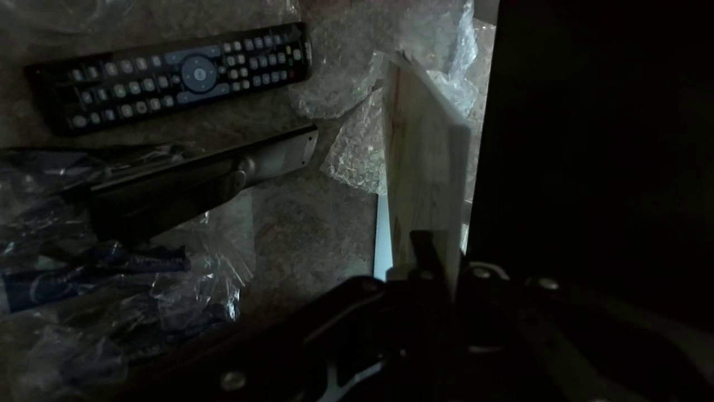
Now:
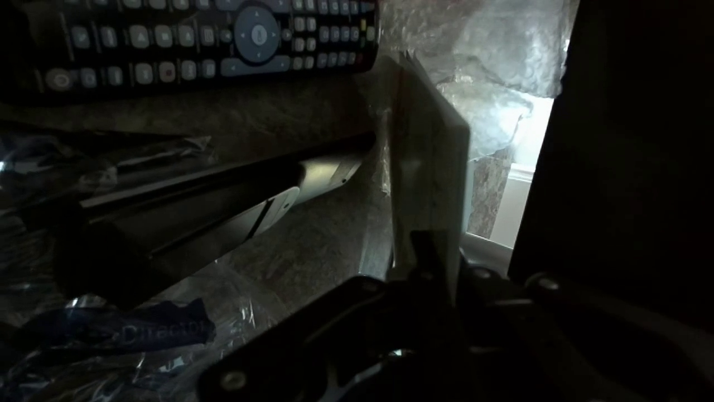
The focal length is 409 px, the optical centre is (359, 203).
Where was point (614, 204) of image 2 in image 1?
[539, 166]
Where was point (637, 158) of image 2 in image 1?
[551, 124]
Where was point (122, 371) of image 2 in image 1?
[143, 288]
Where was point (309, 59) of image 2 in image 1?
[245, 82]
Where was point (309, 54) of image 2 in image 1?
[244, 79]
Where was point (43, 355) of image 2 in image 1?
[86, 269]
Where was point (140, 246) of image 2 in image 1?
[125, 209]
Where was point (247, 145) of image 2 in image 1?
[219, 144]
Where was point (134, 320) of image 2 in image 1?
[139, 255]
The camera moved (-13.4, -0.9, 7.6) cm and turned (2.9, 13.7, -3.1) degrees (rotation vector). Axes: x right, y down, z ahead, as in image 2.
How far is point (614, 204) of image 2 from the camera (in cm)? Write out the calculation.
Same point in image 1: (539, 166)
Lens distortion: small
Corrected for the turn = (539, 166) rotated by (-2.9, -13.7, 3.1) degrees = (432, 195)
Shift in x = 432 - 614 = -182 px
Pixels from centre = 432 - 359 = 73 px
Depth = (focal length × move right - pixels from centre × move ahead) / shift = (409 × (-13.4) - 73 × 7.6) / (-182) = (-5480.6 - 554.8) / (-182) = -6035.4 / (-182) = 33.2 cm
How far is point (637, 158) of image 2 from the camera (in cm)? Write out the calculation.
Same point in image 1: (551, 124)
Lens distortion: small
Corrected for the turn = (551, 124) rotated by (-2.9, -13.7, 3.1) degrees = (444, 158)
Shift in x = 444 - 637 = -193 px
Pixels from centre = 444 - 359 = 85 px
Depth = (focal length × move right - pixels from centre × move ahead) / shift = (409 × (-13.4) - 85 × 7.6) / (-193) = (-5480.6 - 646) / (-193) = -6126.6 / (-193) = 31.7 cm
